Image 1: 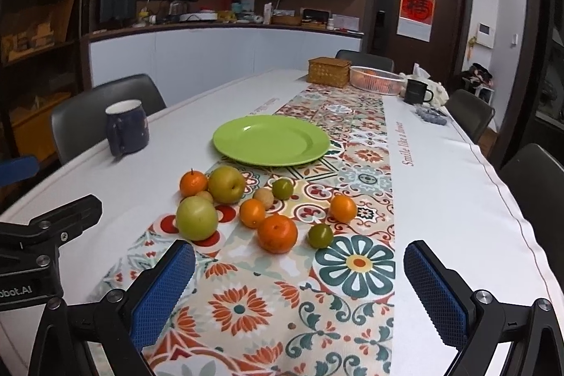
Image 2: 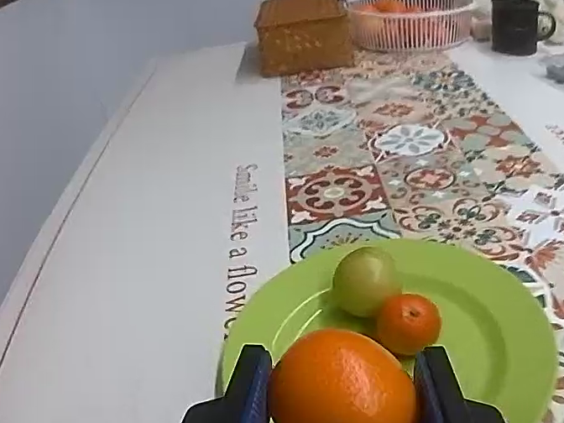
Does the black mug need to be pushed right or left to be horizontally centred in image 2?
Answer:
Left
